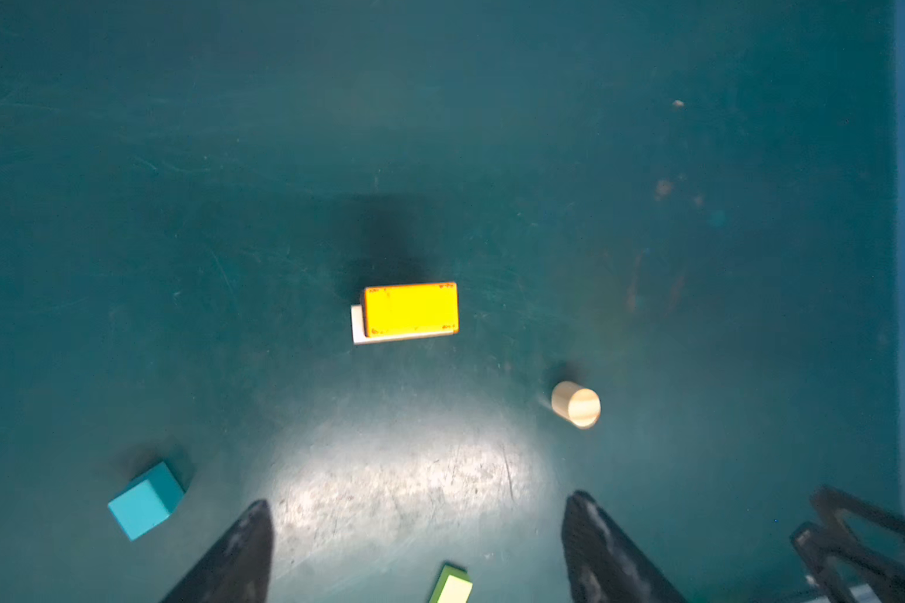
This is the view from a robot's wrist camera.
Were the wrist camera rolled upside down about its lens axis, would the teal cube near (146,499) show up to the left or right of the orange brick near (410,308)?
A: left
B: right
B
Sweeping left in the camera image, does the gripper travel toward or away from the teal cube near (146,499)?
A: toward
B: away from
A
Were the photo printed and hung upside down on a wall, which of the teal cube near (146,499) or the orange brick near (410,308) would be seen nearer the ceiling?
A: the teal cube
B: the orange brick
A
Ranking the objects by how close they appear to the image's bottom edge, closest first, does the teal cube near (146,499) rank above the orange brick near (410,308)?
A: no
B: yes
B
